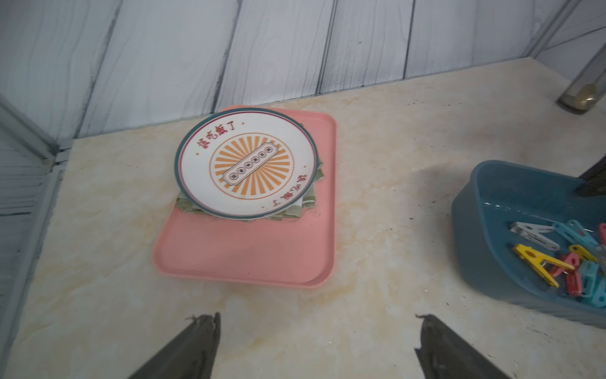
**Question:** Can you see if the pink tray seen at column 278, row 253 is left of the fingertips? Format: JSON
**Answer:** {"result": true}

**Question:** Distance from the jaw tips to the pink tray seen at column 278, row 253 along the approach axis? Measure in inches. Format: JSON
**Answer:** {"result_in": 5.8}

